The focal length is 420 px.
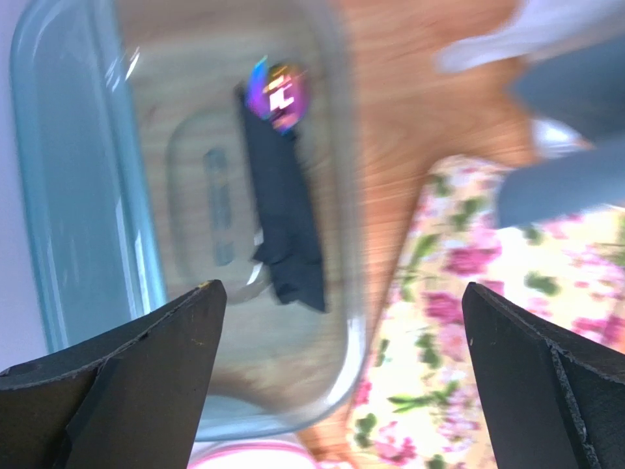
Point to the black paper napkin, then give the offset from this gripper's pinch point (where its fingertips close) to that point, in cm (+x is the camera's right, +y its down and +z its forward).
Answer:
(288, 225), offset (-3.2, -2.9, 24.6)

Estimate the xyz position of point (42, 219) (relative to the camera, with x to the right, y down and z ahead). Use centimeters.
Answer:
(-24.6, -1.3, 40.5)

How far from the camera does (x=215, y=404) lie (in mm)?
378

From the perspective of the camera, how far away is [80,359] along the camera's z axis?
0.266 ft

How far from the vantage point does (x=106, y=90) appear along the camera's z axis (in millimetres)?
397

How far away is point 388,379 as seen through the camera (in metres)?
0.400

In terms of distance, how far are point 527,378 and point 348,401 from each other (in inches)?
13.30

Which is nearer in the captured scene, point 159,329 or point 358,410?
point 159,329

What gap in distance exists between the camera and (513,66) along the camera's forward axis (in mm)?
365

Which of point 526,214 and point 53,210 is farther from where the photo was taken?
point 53,210

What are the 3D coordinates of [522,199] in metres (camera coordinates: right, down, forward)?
(0.120, -0.020, 0.232)

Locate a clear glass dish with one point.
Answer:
(80, 195)

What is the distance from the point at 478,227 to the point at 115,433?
356 millimetres

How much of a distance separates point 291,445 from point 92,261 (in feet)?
0.816

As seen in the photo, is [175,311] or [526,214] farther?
[526,214]

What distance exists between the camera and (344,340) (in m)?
0.403

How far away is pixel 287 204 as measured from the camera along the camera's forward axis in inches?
15.45

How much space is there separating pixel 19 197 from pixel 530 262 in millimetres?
473

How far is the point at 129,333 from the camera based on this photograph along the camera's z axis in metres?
0.097
